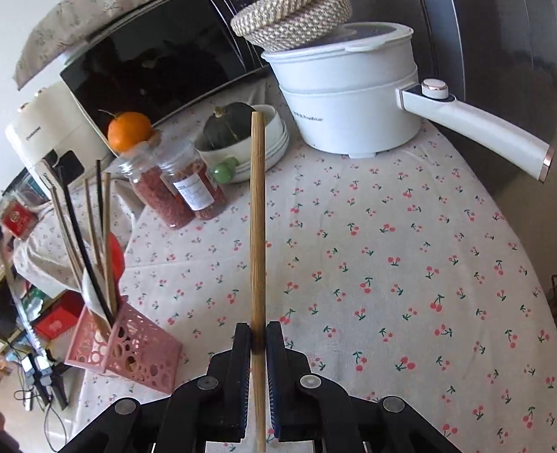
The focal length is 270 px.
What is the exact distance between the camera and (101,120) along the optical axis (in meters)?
0.444

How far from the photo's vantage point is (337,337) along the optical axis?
22.6cm

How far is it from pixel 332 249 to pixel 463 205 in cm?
17.8

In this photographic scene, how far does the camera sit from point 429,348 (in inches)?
7.41

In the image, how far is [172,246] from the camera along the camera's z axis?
39.6 centimetres

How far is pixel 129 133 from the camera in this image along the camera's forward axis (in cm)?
38.7

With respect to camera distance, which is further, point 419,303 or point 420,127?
point 420,127

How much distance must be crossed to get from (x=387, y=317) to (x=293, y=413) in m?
0.193

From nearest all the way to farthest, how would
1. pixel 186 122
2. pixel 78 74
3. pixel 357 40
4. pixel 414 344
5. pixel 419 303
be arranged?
1. pixel 414 344
2. pixel 419 303
3. pixel 357 40
4. pixel 78 74
5. pixel 186 122

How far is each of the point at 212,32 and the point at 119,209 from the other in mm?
462

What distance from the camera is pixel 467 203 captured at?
0.273m

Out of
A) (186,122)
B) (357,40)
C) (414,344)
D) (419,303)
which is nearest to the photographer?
(414,344)

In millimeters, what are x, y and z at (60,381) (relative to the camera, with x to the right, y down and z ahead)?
(-773, 523, 592)

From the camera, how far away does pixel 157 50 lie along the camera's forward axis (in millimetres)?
418

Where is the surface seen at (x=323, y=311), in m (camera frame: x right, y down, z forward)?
(0.045, 0.081, 0.250)

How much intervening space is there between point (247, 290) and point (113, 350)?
0.526 ft

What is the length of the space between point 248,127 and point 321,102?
131 mm

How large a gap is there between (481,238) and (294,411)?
28.7 cm

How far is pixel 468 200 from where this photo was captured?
0.275 m

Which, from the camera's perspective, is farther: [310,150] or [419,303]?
[310,150]

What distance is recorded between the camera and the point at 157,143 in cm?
41.9

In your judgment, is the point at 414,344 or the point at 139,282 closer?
the point at 414,344

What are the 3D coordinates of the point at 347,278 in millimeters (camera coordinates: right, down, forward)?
(72, 52, 267)
